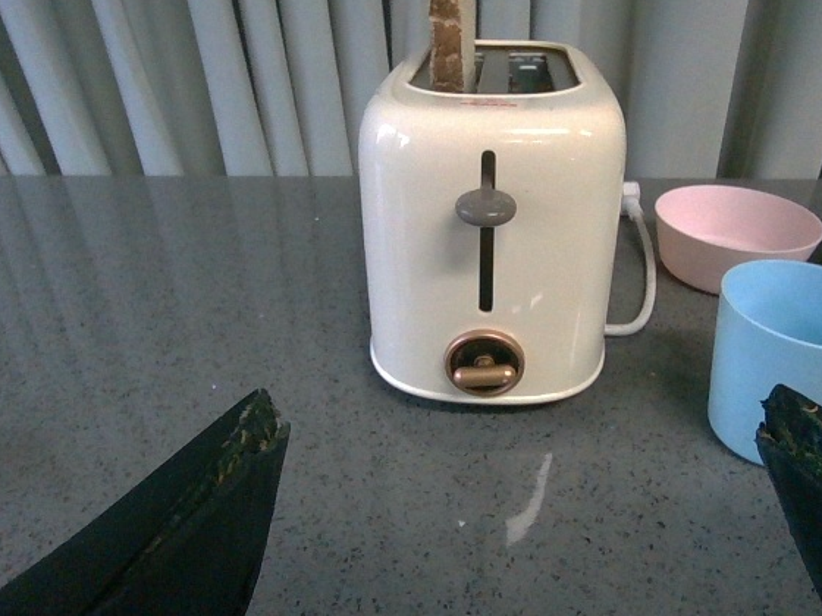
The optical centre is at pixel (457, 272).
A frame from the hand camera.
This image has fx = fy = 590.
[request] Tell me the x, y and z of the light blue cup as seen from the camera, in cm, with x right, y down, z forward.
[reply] (17.6, 2.7, 29.7)
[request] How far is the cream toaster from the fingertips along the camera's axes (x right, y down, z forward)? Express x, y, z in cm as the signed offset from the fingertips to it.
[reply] (0.6, -5.8, 14.3)
